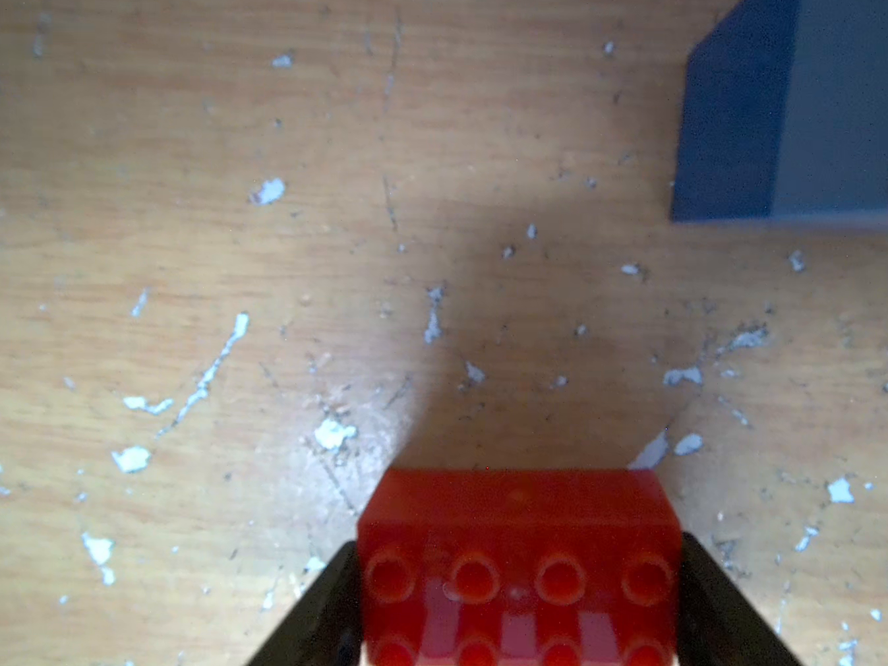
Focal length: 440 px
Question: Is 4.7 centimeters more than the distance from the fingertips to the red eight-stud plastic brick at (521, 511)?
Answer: yes

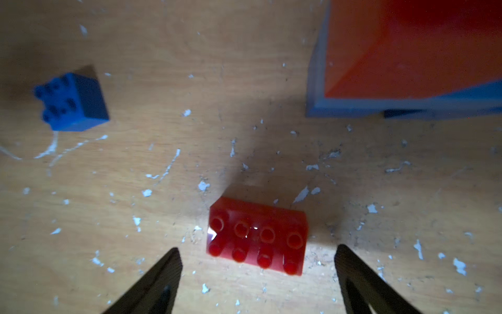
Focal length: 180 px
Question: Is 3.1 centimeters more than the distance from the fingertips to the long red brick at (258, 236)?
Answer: yes

